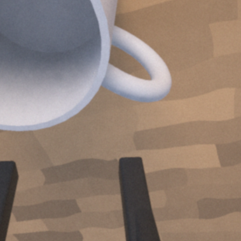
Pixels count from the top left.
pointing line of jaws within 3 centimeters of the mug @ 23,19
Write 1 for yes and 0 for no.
0
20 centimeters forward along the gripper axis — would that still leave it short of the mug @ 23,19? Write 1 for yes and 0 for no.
0
